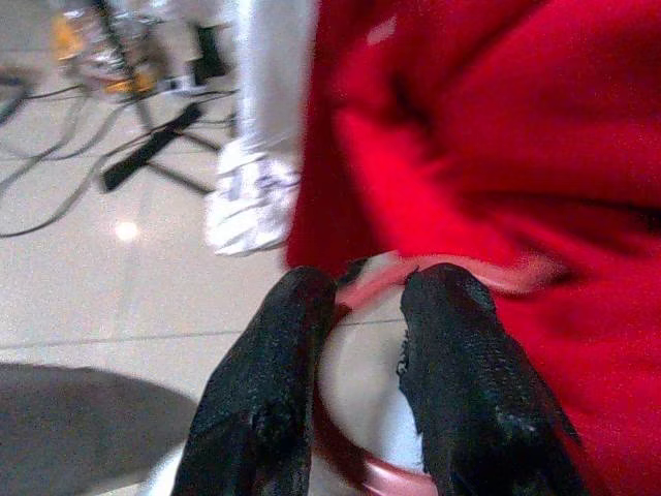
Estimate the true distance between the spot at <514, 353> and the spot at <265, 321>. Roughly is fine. Approx. 4 cm.
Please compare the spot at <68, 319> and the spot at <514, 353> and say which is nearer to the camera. The spot at <514, 353>.
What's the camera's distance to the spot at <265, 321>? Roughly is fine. Approx. 7 cm.
